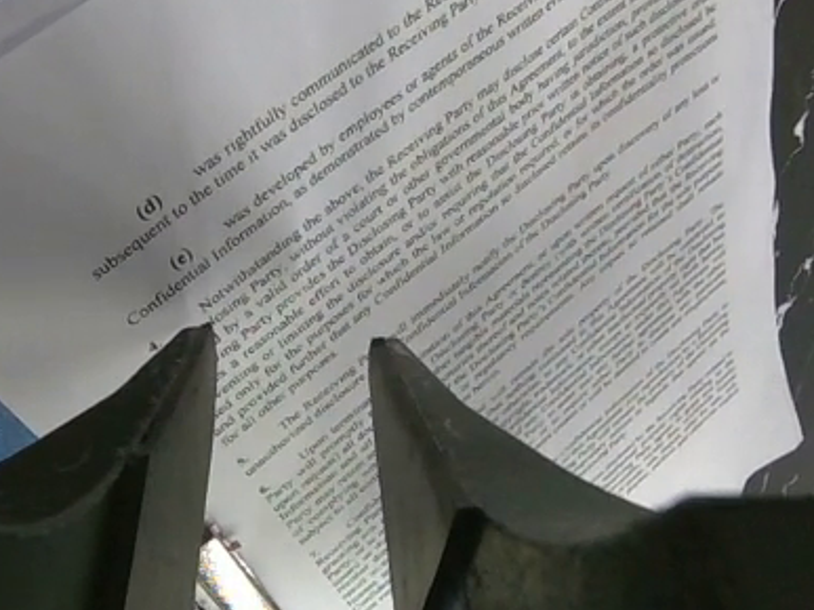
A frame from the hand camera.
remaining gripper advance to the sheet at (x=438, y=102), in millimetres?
52 millimetres

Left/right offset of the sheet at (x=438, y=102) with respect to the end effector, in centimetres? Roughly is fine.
Right 3 centimetres

